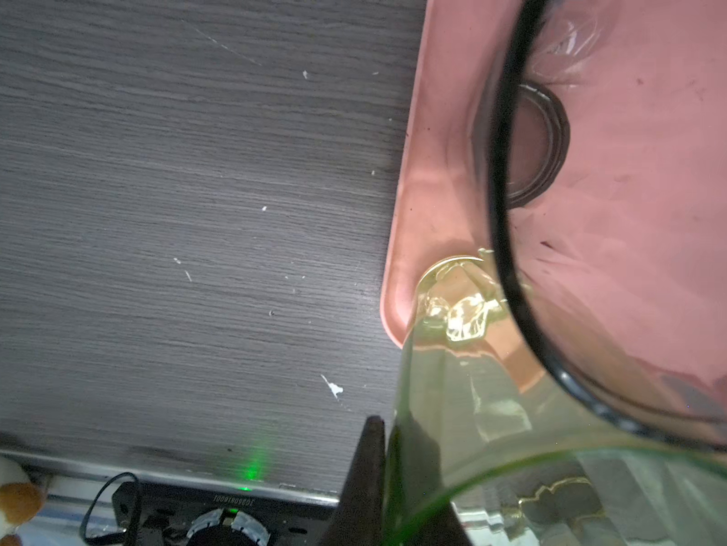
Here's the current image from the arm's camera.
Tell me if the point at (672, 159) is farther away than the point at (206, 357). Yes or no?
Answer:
no
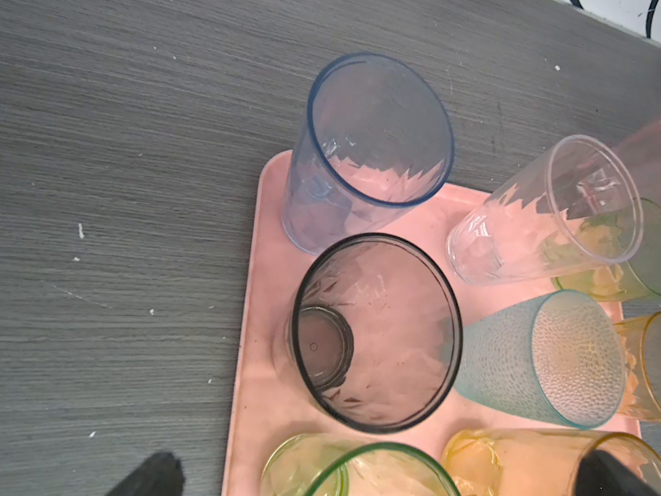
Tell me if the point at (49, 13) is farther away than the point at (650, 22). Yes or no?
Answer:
no
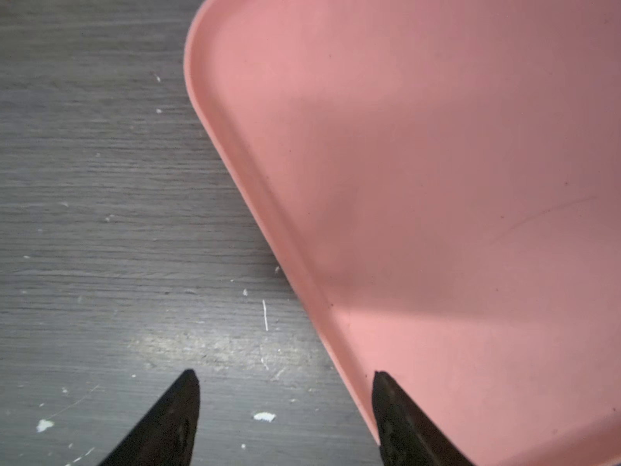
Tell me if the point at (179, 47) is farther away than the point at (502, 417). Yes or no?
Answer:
no
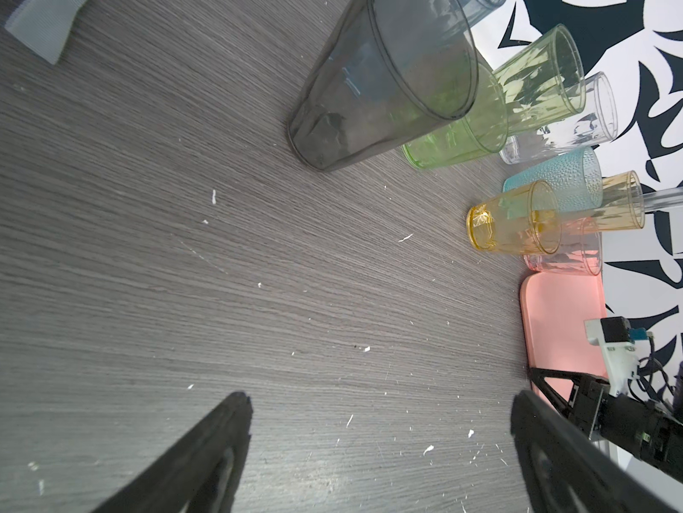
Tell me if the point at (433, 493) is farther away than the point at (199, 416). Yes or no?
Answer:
yes
